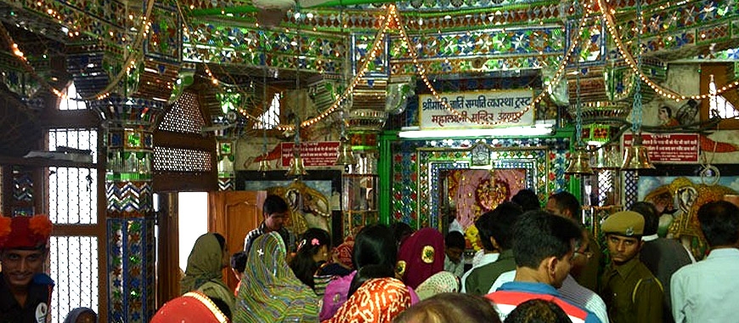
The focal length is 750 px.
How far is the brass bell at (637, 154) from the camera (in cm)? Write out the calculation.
Edges: (637, 133), (637, 170)
Real span ≈ 26.0 cm
Span in the image = 170 − 133 = 37 px
Depth = focal length × real span / span in the image = 750 × 26.0 / 37 = 527.0 cm
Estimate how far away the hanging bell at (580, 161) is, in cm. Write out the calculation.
Edges: (565, 172), (593, 172)
Real span ≈ 24.6 cm
Span in the image = 593 − 565 = 28 px
Depth = focal length × real span / span in the image = 750 × 24.6 / 28 = 658.9 cm
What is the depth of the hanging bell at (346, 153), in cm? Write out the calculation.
Edges: (344, 138), (344, 165)
Real span ≈ 28.0 cm
Span in the image = 165 − 138 = 27 px
Depth = focal length × real span / span in the image = 750 × 28.0 / 27 = 777.8 cm
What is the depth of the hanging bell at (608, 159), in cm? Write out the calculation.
Edges: (591, 159), (621, 158)
Real span ≈ 31.5 cm
Span in the image = √((621 − 591)² + (159 − 158)²) = 30 px
Depth = focal length × real span / span in the image = 750 × 31.5 / 30 = 787.5 cm
